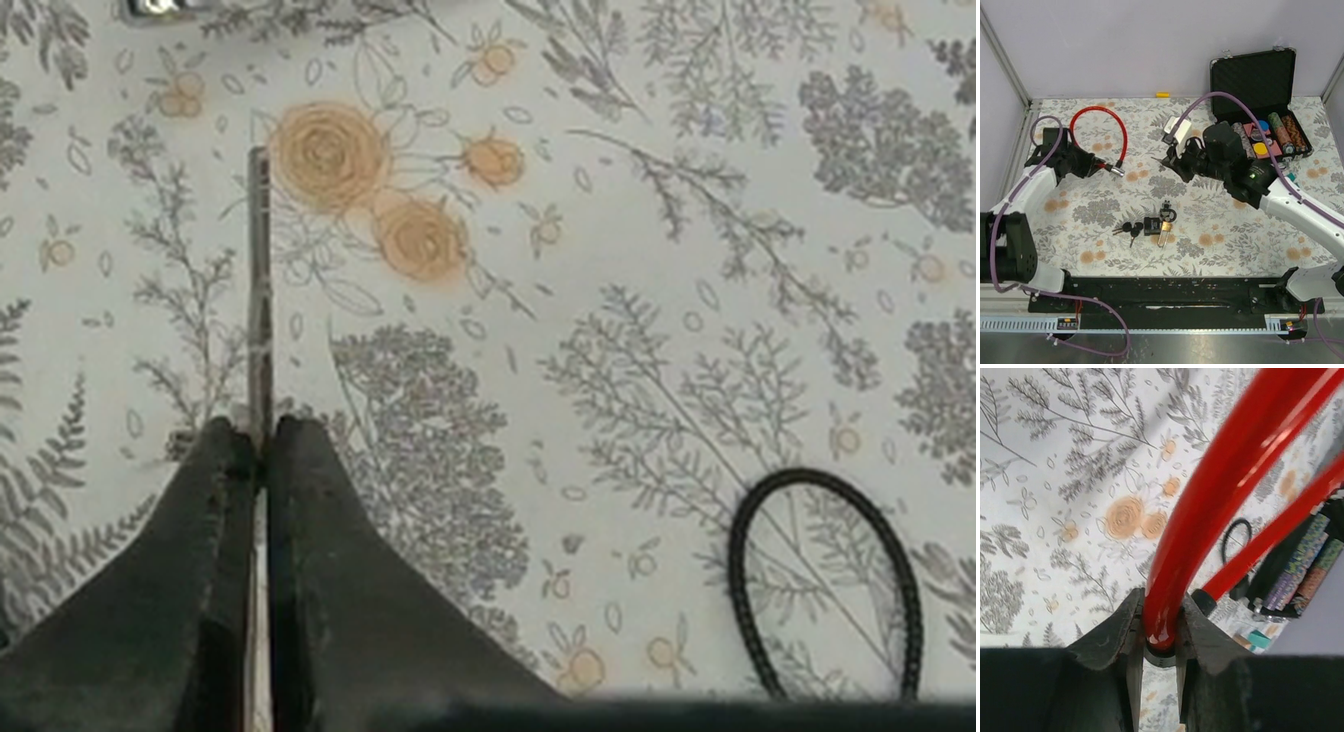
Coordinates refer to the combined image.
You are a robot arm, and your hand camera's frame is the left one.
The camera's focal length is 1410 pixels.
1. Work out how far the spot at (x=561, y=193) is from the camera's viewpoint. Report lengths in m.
0.478
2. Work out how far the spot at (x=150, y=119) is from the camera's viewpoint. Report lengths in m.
0.445
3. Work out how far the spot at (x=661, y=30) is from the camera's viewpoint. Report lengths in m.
0.507
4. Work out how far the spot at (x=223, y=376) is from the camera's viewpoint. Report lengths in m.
0.429
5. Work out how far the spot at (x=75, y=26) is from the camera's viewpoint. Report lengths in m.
0.446
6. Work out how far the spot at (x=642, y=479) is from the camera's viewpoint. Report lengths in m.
0.458
